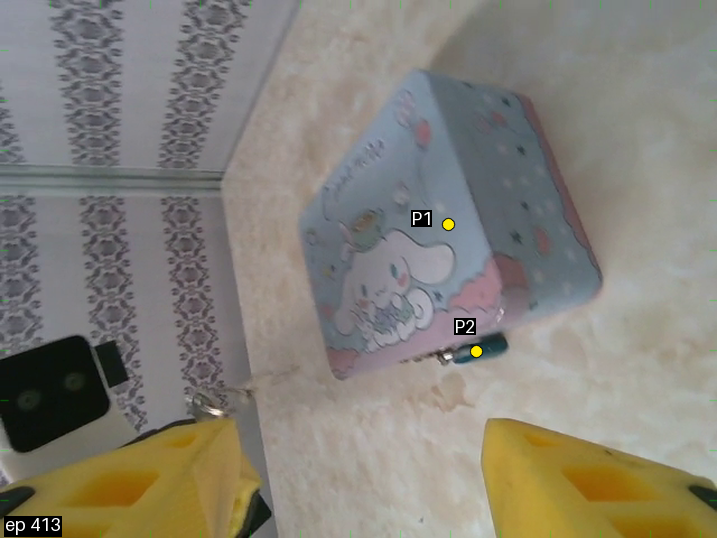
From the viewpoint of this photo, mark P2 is 26.0 cm away.
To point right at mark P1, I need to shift 4.0 cm to the right and 0.6 cm up.
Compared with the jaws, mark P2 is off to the right.
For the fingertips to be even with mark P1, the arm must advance 12.0 cm.
